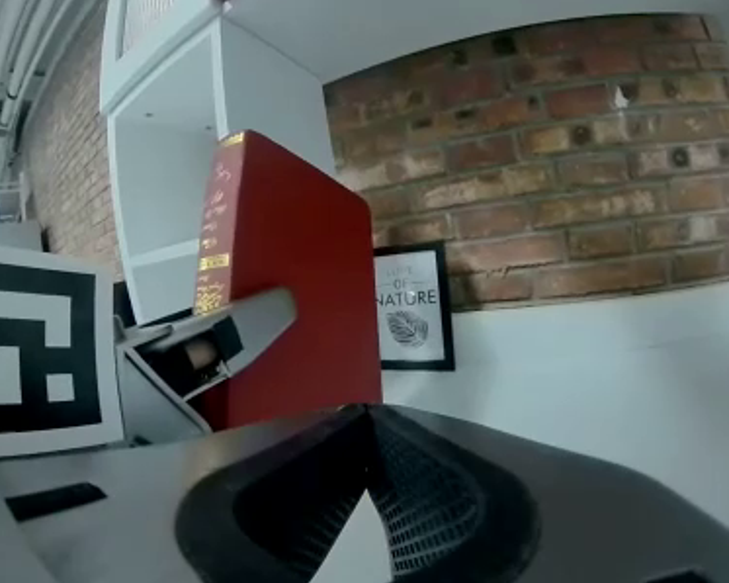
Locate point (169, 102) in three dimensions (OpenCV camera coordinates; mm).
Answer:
(-308, -288, 358)

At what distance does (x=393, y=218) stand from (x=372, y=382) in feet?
1.091

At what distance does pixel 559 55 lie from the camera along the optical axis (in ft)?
1.126

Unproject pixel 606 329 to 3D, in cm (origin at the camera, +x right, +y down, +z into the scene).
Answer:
(36.2, 6.4, 37.0)

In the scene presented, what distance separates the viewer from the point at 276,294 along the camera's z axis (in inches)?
6.93

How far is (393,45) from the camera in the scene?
0.355 meters

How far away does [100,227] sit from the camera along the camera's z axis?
104.9cm

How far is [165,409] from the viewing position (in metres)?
0.096

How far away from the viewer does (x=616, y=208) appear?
0.379m

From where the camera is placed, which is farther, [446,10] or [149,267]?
[149,267]

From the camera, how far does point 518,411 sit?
44.8 centimetres

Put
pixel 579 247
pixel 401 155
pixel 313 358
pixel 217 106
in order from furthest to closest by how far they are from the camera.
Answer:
pixel 401 155 > pixel 579 247 > pixel 217 106 > pixel 313 358

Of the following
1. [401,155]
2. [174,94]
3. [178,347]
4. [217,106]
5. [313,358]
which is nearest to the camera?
[178,347]

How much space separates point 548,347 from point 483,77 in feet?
1.489

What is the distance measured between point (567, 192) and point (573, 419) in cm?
37.3

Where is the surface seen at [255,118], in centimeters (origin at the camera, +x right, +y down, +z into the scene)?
(-12.5, -19.4, 29.0)

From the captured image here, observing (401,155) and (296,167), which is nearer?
(296,167)

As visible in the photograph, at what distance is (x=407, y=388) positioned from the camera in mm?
515

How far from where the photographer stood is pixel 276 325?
0.171m

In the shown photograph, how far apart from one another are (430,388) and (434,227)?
28.1 cm

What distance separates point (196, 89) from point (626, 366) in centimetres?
77.5

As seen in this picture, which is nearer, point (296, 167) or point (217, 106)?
point (296, 167)

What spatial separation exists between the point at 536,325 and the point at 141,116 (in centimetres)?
71.9
